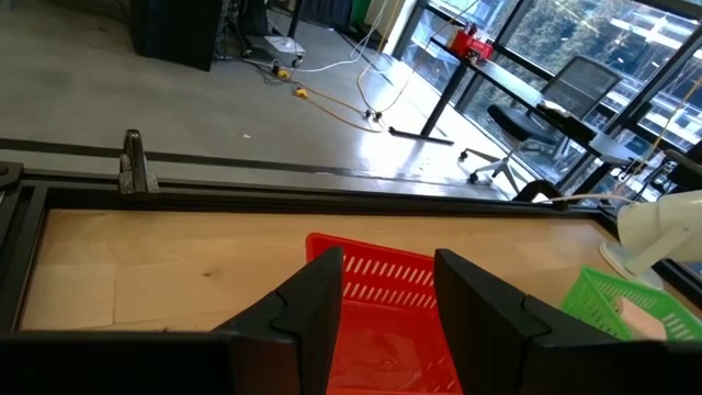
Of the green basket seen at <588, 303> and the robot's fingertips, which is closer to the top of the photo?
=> the robot's fingertips
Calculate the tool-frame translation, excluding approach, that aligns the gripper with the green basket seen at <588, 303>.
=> right 23.7 cm and down 17.4 cm
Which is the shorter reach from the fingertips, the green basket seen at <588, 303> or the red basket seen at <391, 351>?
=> the red basket
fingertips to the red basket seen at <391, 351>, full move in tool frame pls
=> right 1.8 cm, down 14.8 cm and forward 12.2 cm
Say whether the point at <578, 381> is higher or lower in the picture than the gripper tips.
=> lower
